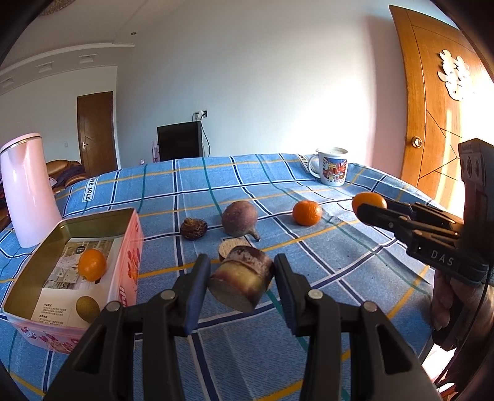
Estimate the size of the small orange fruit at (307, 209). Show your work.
Physical span ≈ 4.0 cm
Opposite edges: (304, 225), (309, 200)
Span in pixels = √((309 − 304)² + (225 − 200)²) = 25 px
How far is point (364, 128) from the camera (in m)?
0.90
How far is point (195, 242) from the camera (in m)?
0.25
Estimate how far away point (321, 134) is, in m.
1.10
